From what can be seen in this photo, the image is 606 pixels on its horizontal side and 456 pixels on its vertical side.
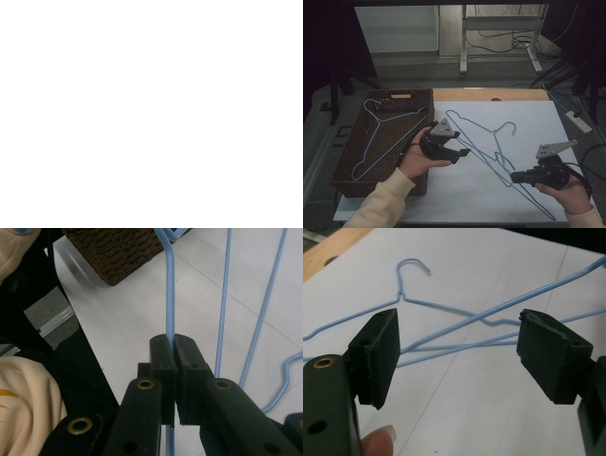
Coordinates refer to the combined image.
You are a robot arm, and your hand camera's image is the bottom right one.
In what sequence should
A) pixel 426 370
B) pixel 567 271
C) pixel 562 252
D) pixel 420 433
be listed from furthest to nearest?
pixel 562 252 > pixel 567 271 > pixel 426 370 > pixel 420 433

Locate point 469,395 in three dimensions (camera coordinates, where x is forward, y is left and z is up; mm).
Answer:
(255, -18, -66)

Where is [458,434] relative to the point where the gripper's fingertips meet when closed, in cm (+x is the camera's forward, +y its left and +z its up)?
(12.2, -0.4, -10.8)

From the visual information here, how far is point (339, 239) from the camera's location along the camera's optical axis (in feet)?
1.491

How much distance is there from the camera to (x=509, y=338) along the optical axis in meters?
0.304

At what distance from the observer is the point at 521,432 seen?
0.234 meters

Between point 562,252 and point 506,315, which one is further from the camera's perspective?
point 562,252

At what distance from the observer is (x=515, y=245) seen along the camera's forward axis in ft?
1.398

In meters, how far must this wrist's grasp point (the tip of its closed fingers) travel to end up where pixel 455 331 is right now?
0.200

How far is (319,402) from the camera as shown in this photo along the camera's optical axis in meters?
0.056

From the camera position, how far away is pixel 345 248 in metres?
0.438

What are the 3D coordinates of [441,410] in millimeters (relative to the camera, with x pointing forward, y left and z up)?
(244, 15, -81)

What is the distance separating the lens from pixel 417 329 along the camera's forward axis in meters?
0.304

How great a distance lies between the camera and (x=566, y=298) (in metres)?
0.351

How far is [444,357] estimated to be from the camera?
28.2 cm

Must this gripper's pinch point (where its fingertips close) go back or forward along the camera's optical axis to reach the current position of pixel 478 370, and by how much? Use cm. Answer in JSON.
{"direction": "forward", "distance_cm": 16.7}

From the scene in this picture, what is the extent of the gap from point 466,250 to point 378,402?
15.57 inches

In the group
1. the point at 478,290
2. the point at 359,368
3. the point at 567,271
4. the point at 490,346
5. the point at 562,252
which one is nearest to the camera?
the point at 359,368

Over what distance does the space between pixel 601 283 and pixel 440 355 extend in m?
0.318

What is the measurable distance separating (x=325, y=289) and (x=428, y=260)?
0.189 m

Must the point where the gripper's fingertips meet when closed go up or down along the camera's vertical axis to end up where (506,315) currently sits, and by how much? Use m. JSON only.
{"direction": "up", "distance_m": 0.036}

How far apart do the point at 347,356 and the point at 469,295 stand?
0.290 metres

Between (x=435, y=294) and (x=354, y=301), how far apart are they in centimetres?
13.3

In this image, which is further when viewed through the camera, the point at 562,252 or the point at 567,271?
the point at 562,252

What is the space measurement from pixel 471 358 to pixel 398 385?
0.102 metres

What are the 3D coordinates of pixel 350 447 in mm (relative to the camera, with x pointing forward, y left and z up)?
(45, 24, -24)

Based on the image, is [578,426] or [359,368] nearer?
[359,368]
